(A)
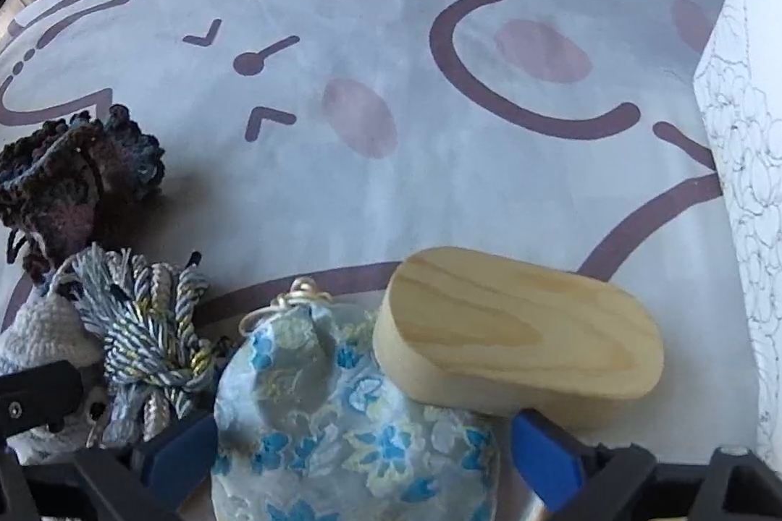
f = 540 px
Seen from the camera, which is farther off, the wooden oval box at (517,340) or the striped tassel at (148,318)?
striped tassel

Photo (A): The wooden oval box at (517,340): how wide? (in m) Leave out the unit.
0.047

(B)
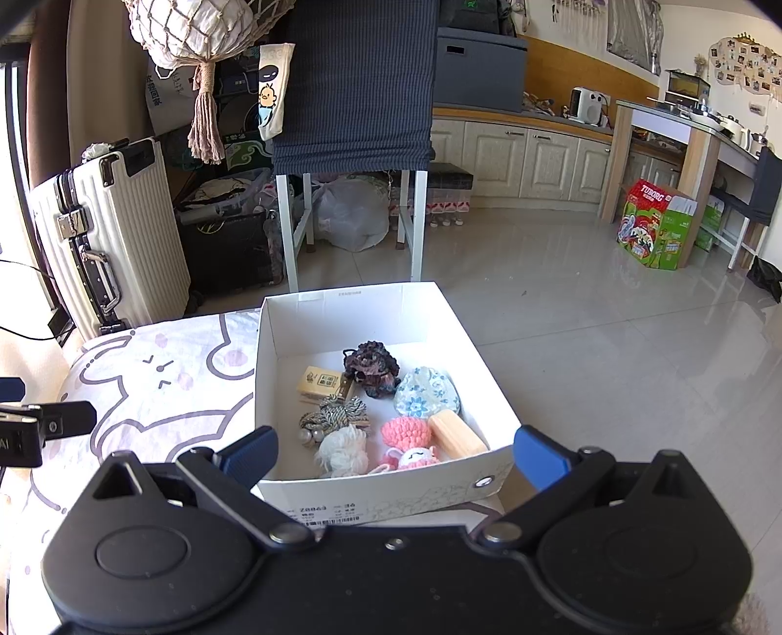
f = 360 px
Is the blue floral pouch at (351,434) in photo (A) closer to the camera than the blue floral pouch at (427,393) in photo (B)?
Yes.

